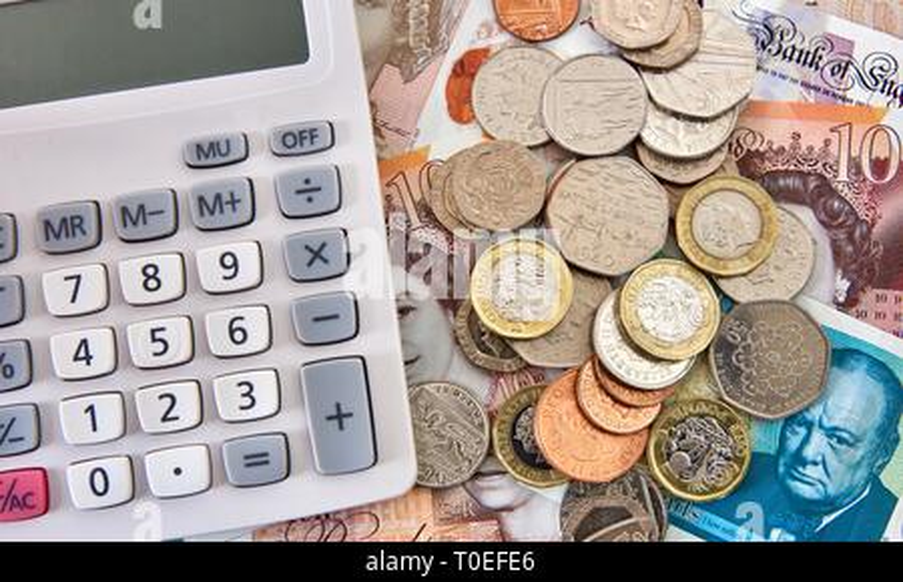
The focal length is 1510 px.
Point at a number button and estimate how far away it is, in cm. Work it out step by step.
Position in the image: (101, 484)
Edge pixels: (69, 488), (133, 478)
Apparent size = √((133 - 69)² + (488 - 478)²) = 65 px
Physical size ≈ 1.4 cm
Depth = focal length × physical size / apparent size = 1510 × 1.4 / 65 = 32.5 cm
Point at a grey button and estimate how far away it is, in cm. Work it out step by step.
Position in the image: (340, 416)
Edge pixels: (332, 362), (348, 472)
Apparent size = √((348 - 332)² + (472 - 362)²) = 111 px
Physical size ≈ 2.4 cm
Depth = focal length × physical size / apparent size = 1510 × 2.4 / 111 = 32.6 cm
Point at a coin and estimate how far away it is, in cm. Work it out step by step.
Position in the image: (609, 215)
Edge pixels: (548, 201), (667, 231)
Apparent size = √((667 - 548)² + (231 - 201)²) = 123 px
Physical size ≈ 2.8 cm
Depth = focal length × physical size / apparent size = 1510 × 2.8 / 123 = 34.4 cm
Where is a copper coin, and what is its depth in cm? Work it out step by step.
Position in the image: (582, 438)
Edge pixels: (540, 402), (623, 474)
Apparent size = √((623 - 540)² + (474 - 402)²) = 110 px
Physical size ≈ 2.5 cm
Depth = focal length × physical size / apparent size = 1510 × 2.5 / 110 = 34.3 cm
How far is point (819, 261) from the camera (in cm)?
35.5
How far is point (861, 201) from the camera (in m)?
0.360
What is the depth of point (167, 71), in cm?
33.3
